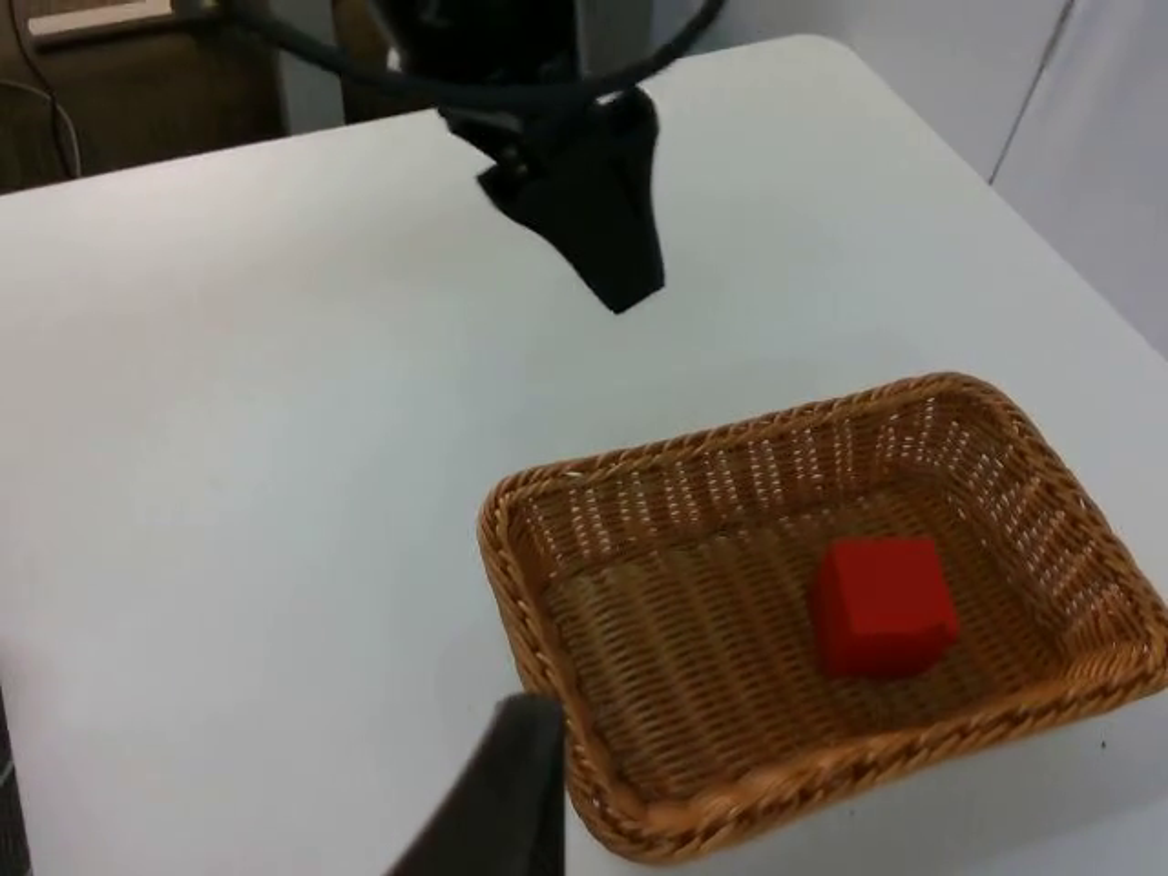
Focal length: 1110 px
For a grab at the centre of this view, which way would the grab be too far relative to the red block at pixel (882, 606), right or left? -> Left
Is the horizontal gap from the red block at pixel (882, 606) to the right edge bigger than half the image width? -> No
